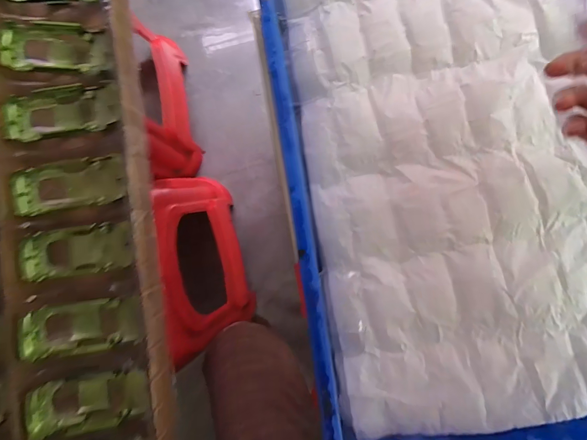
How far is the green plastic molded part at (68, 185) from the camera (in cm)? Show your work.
Endpoints: (11, 195), (125, 175)
True size: about 13.4 cm
Size in the image = sqrt((125 - 11)^2 + (195 - 175)^2) = 116 px
Focal length: about 360 px
Distance from the camera = focal length * true size / size in the image = 360 * 13.4 / 116 = 41.6 cm
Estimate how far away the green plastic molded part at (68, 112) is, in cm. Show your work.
Endpoints: (4, 120), (119, 102)
True size: about 13.7 cm
Size in the image = sqrt((119 - 4)^2 + (120 - 102)^2) = 116 px
Distance from the camera = focal length * true size / size in the image = 360 * 13.7 / 116 = 42.5 cm
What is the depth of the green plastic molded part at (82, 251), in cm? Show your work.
Endpoints: (18, 259), (131, 243)
True size: about 13.1 cm
Size in the image = sqrt((131 - 18)^2 + (259 - 243)^2) = 114 px
Distance from the camera = focal length * true size / size in the image = 360 * 13.1 / 114 = 41.4 cm
